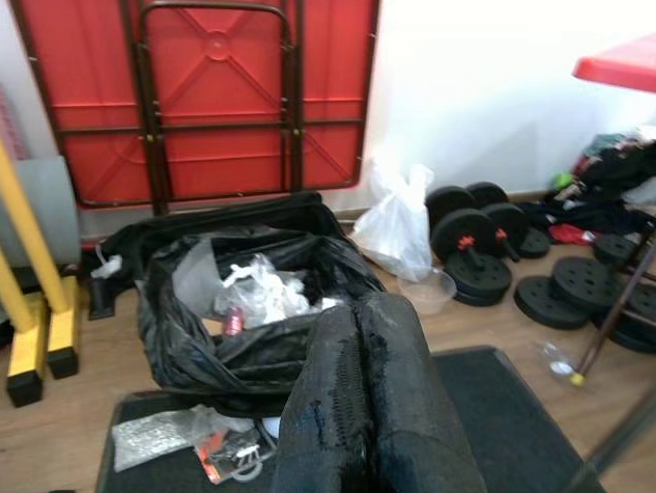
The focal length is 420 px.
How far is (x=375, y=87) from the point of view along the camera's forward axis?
1.33 m

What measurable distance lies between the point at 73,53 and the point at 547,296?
143.0 centimetres

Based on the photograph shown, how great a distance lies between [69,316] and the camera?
105.8 cm

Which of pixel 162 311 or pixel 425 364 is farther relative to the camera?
pixel 162 311

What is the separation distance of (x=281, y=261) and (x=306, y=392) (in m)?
0.93

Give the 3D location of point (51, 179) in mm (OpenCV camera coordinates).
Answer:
(-655, -160, 994)

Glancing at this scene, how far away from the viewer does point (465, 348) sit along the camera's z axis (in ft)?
3.61

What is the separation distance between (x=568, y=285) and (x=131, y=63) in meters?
1.33

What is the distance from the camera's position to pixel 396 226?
1333mm

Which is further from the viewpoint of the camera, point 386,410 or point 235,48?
point 235,48

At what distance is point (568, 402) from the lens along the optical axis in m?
0.98

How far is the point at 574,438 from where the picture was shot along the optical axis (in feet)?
2.98

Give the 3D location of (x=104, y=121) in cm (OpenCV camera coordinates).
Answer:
(-57.7, -32.1, 108.0)

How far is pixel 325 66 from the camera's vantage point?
1183 millimetres

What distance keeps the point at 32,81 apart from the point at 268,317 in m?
0.84

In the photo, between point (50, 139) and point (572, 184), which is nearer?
point (50, 139)

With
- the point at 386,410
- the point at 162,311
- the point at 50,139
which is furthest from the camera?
the point at 50,139

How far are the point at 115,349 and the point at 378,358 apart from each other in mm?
1141

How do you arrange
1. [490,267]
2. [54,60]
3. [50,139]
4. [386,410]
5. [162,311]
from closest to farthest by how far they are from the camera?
[386,410]
[162,311]
[54,60]
[50,139]
[490,267]

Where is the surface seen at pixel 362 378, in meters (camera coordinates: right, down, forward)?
(0.006, 0.022, 0.071)

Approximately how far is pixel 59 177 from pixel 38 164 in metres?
0.06

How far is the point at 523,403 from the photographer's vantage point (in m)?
0.97

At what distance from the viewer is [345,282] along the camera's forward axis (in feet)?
3.18
